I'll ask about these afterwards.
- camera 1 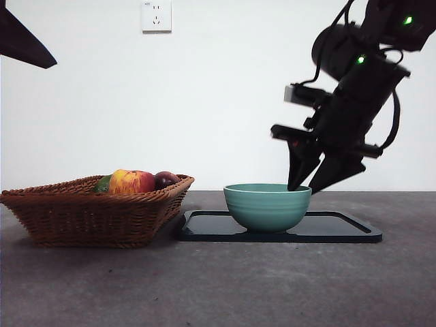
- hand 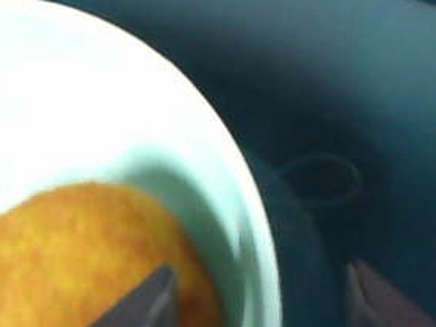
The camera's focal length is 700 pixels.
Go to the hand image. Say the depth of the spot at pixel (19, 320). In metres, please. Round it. 0.13 m.
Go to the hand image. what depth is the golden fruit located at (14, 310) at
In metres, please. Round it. 0.13 m.
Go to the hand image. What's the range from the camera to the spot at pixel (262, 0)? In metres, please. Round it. 0.18 m.
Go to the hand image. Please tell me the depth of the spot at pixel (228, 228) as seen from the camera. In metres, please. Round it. 0.14 m.
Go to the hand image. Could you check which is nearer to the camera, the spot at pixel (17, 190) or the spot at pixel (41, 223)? The spot at pixel (41, 223).
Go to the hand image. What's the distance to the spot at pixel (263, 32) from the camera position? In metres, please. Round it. 0.18 m.
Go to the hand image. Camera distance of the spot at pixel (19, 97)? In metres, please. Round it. 0.16 m.
